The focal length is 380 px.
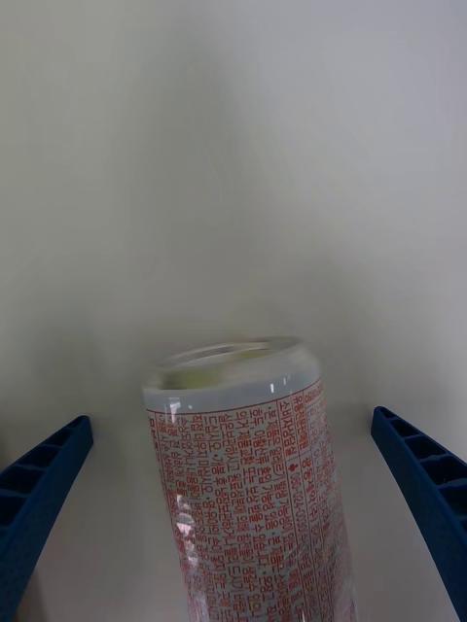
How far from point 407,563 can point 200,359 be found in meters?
0.112

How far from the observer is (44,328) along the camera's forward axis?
0.141 metres

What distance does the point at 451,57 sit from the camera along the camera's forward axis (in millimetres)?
139

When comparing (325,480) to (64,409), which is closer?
(325,480)

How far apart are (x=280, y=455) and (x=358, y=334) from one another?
6.7 centimetres

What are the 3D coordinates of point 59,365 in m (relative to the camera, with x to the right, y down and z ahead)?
(-0.064, 0.020, 0.141)

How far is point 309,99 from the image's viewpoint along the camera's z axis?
0.455 ft

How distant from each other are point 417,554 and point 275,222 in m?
0.139

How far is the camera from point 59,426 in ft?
0.467

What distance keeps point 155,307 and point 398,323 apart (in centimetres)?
9.1

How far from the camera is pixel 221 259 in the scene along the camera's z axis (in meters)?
0.141

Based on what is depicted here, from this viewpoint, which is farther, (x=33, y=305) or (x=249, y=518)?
(x=33, y=305)

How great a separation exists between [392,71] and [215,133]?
0.226 ft

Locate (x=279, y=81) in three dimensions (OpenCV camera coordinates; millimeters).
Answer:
(17, -84, 138)

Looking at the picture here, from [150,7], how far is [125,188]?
0.066 meters

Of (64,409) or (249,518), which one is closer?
(249,518)

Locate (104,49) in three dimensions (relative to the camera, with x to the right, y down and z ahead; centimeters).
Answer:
(-4.6, -9.6, 13.7)

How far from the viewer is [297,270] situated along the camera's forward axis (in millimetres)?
141

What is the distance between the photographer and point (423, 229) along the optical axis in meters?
0.141

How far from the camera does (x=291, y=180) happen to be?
140 mm

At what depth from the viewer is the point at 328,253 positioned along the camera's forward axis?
141 millimetres
